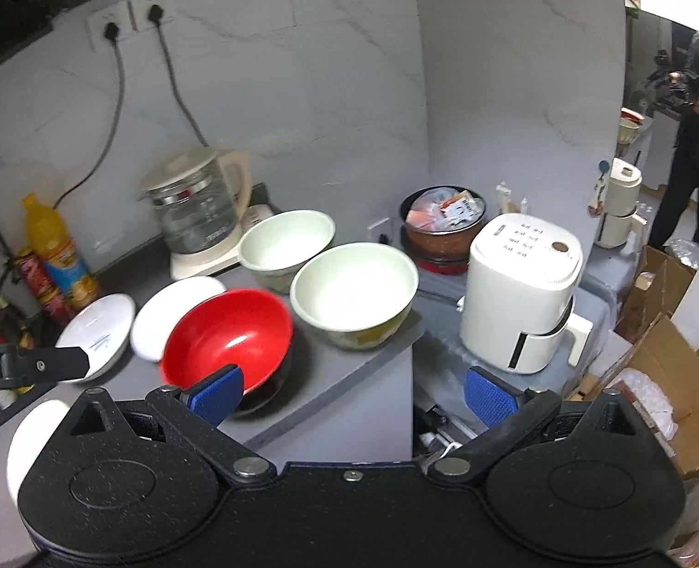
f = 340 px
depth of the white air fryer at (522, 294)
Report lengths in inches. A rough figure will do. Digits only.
20
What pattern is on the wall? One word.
Marbled
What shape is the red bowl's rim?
Round, like a circle
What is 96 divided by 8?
96 divided by 8 is 12.
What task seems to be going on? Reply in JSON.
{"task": "handling or arranging dishes on a kitchen counter"}
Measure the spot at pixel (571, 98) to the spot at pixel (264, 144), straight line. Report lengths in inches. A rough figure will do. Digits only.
28
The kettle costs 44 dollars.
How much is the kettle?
44 dollars
